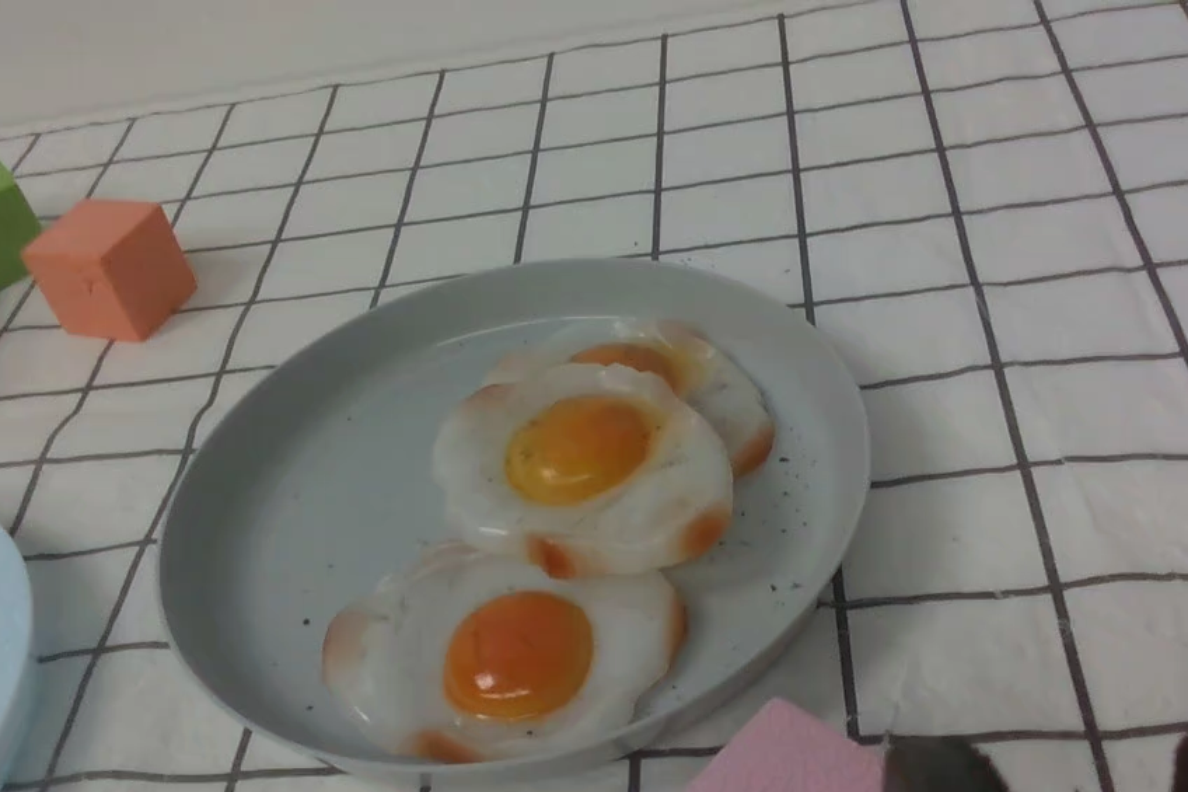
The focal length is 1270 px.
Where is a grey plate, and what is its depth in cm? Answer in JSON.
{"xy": [304, 516], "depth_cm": 36.0}
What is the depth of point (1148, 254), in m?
0.368
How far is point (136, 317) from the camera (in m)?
0.444
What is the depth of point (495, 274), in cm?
39.5
